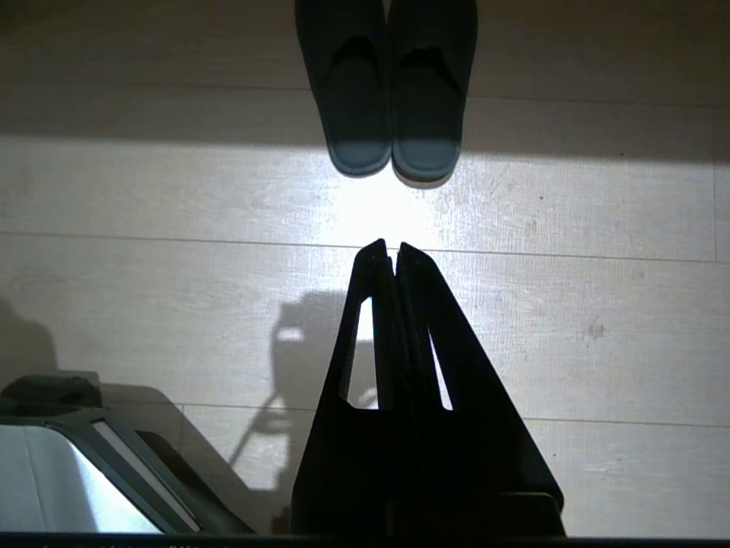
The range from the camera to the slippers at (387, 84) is 60.1 cm.
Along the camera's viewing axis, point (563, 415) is 58.3 cm out.
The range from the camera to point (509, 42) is 61.9 cm.
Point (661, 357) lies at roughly 59.1 cm from the camera.
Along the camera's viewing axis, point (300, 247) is 59.6 cm out.
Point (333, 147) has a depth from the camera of 59.8 cm.
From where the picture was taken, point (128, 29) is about 61.4 cm away.
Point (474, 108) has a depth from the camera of 61.3 cm.
